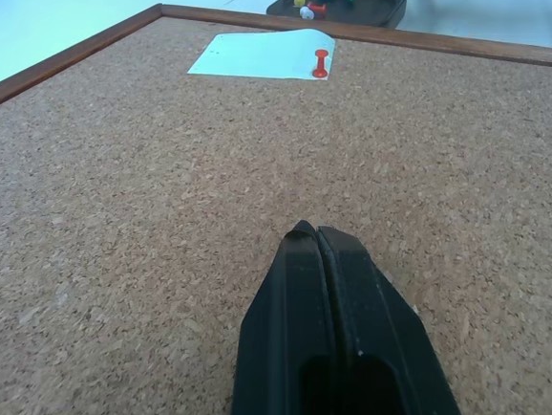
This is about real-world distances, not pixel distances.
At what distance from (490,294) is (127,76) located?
0.637 feet

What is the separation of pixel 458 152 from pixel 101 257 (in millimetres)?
127

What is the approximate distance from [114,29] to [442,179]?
0.231 metres

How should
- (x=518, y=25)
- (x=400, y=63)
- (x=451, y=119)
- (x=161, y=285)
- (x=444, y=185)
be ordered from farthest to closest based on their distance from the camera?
(x=518, y=25)
(x=400, y=63)
(x=451, y=119)
(x=444, y=185)
(x=161, y=285)

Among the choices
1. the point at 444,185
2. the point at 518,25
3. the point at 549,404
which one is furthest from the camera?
the point at 518,25

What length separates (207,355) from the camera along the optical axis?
9.1cm

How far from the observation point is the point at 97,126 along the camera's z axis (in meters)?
0.167

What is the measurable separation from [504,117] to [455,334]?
0.105 m

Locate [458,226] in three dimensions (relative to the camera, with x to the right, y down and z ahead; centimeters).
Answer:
(5.6, 0.6, 11.3)

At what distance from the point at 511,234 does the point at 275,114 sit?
0.101 meters

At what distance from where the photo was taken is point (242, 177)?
0.444 feet

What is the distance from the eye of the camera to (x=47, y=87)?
199mm

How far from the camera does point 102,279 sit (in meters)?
0.108

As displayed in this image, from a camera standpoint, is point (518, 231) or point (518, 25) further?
point (518, 25)

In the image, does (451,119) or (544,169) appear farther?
(451,119)

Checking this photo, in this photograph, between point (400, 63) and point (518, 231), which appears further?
point (400, 63)

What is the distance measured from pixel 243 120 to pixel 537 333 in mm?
126

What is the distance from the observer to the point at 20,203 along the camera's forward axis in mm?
134

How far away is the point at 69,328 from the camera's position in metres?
0.098

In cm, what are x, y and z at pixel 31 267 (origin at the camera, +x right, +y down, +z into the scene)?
(-7.3, 1.8, 11.3)

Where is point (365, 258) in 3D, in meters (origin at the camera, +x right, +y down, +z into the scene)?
(0.020, 0.011, 0.083)

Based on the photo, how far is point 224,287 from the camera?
10.4cm

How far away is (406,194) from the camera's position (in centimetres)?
12.4
